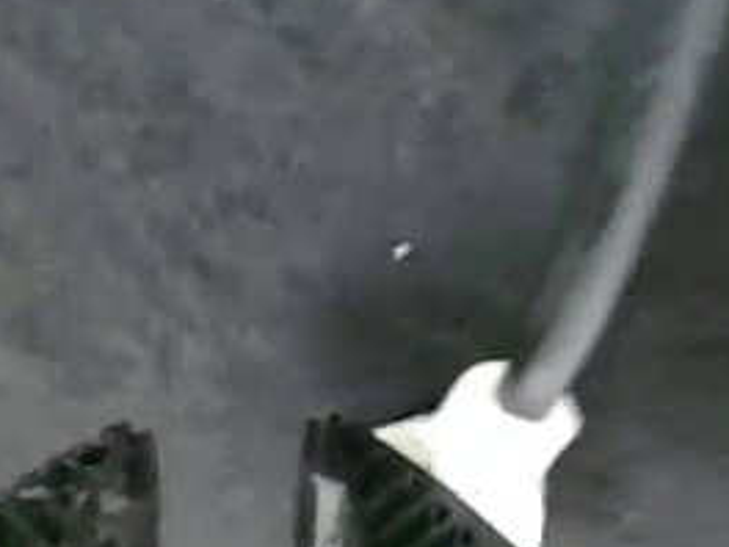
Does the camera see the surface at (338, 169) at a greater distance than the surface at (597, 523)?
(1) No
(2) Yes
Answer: 1
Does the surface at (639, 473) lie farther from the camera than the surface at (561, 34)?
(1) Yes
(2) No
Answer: 1
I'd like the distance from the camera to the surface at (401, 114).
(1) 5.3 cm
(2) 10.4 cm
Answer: 2
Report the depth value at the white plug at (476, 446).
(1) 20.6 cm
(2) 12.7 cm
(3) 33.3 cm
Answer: 2
